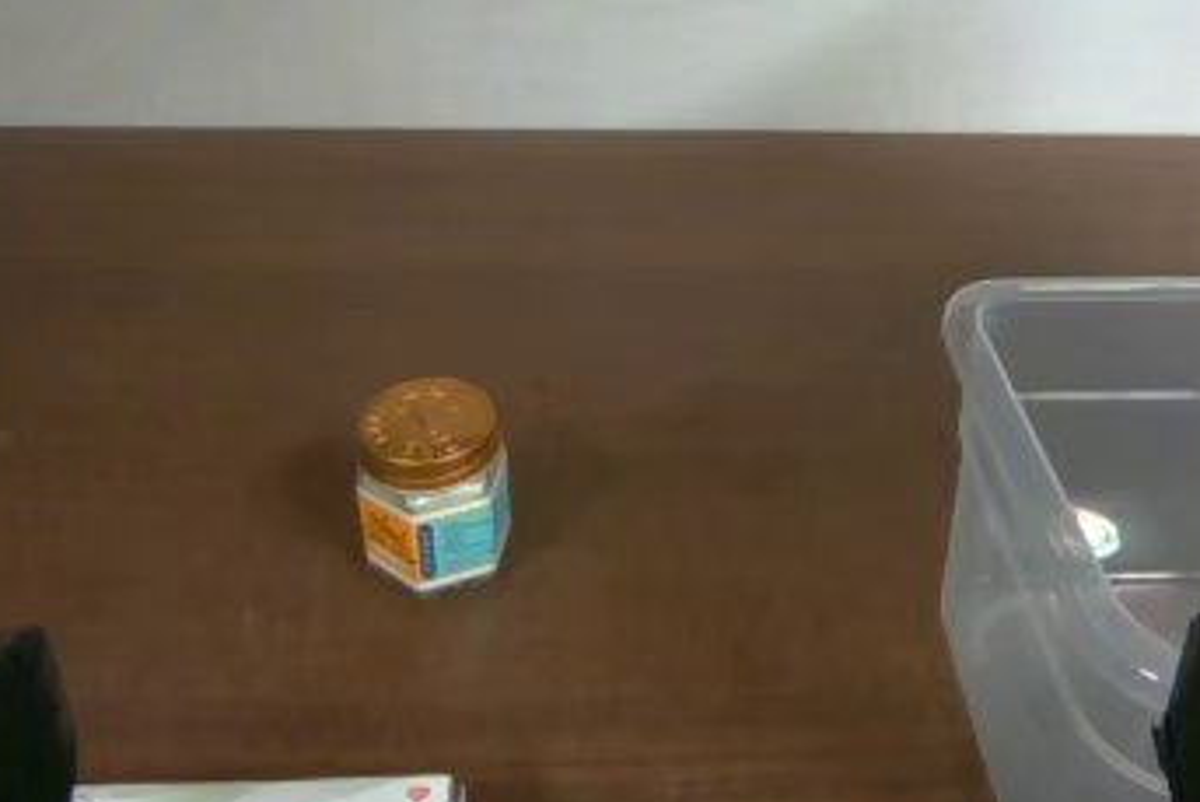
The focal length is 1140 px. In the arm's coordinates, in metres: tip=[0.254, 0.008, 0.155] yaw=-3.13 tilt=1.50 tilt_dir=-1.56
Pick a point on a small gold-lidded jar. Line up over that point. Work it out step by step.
Small gold-lidded jar: at (435, 457)
Going straight down, the gripper lands: below the picture
Gap right in the picture ≈ -0.053 m
Gap up in the picture ≈ 0.186 m
Picture right, in the arm's axes = (cos(yaw), sin(yaw)) = (cos(-3.13), sin(-3.13)) = (-1.000, -0.012)
Picture up, in the arm's axes = (-sin(yaw), cos(yaw)) = (0.012, -1.000)
Move = gap right × picture right + gap up × picture up = -0.053 × (-1.000, -0.012) + 0.186 × (0.012, -1.000) = (0.055, -0.185) m
Goal = tip + move = (0.254, 0.008) + (0.055, -0.185) = (0.309, -0.177) m
Length of the move = √(0.055² + (-0.185)²) = 0.193 m
Lined up before moving (within 0.02 m)? 0.193 ≥ 0.02, so no
